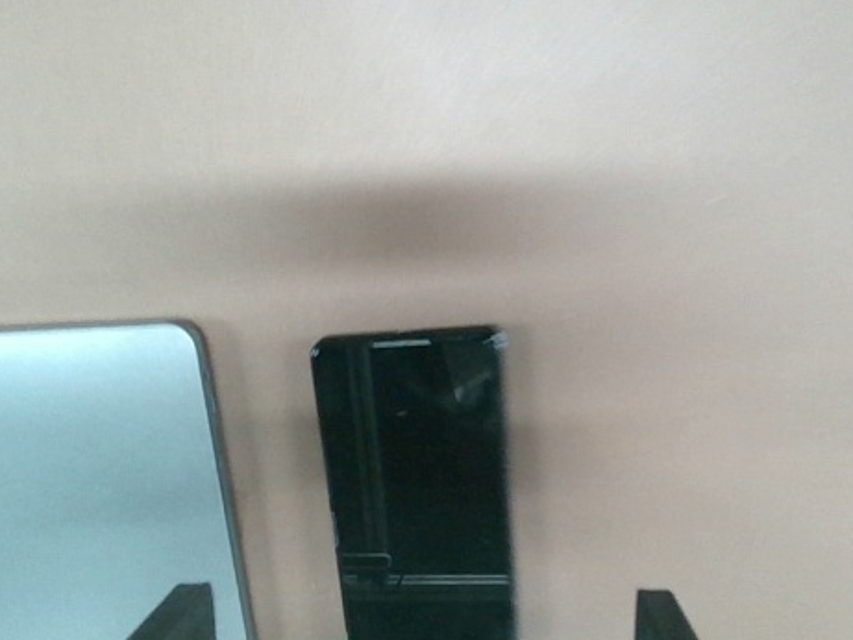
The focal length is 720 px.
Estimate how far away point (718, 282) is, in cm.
26.7
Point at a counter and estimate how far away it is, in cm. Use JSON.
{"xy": [439, 121], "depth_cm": 24.9}
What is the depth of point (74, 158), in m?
0.25
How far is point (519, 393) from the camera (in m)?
0.28
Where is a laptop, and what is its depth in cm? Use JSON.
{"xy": [52, 528], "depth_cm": 28.1}
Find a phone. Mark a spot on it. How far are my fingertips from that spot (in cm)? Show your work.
Where the fingertips would meet: at (433, 605), depth ≈ 16.4 cm
Phone: at (424, 500), depth ≈ 28.2 cm
Ahead = object depth - fingertip depth = 28.2 - 16.4 = 11.8 cm
Right of the fingertips ≈ -1.1 cm
Down from the fingertips ≈ 0.1 cm
Total distance = √(ahead² + right² + down²) = √(11.8² + (-1.1)² + 0.1²) = 11.9 cm
